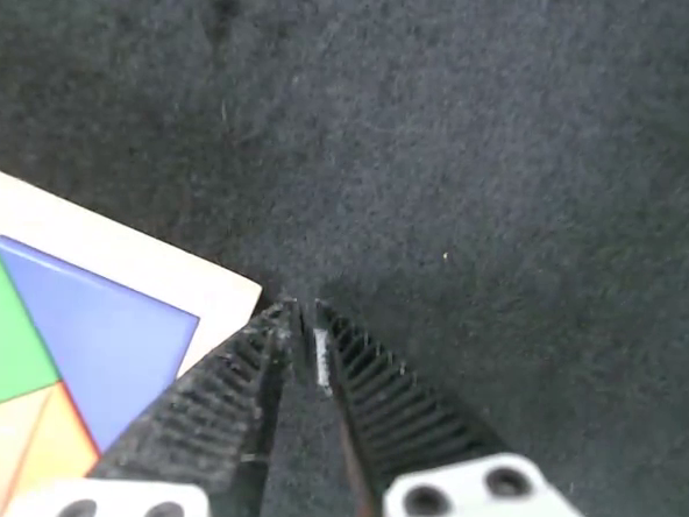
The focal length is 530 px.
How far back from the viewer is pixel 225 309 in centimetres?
12.6

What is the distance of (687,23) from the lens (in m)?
0.120

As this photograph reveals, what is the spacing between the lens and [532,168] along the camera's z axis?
0.414 ft

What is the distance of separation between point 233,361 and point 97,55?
0.075m

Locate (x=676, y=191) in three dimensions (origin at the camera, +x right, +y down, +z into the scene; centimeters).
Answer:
(8.1, -1.6, 12.8)

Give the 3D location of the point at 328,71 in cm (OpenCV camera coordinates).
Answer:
(-0.4, -4.3, 12.0)

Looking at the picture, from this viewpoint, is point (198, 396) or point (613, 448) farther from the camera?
point (613, 448)

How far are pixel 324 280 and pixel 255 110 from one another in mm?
44

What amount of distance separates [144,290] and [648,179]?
0.403ft

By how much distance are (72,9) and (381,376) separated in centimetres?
10.4

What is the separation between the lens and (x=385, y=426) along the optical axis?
93mm

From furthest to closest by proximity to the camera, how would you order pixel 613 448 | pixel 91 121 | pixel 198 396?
pixel 613 448
pixel 91 121
pixel 198 396

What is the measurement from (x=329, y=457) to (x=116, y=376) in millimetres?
58

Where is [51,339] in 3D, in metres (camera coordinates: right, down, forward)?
(-0.067, 0.019, 0.123)

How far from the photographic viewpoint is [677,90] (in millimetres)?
123

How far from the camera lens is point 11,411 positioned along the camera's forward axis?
125 mm

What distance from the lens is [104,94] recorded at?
0.121 m

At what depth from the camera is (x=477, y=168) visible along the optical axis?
0.126 meters

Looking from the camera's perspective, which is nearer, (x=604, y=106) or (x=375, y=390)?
(x=375, y=390)

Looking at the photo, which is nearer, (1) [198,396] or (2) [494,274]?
(1) [198,396]

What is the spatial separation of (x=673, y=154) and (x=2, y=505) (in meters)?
0.183

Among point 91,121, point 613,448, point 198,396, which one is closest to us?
point 198,396

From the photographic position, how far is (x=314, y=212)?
0.417 ft
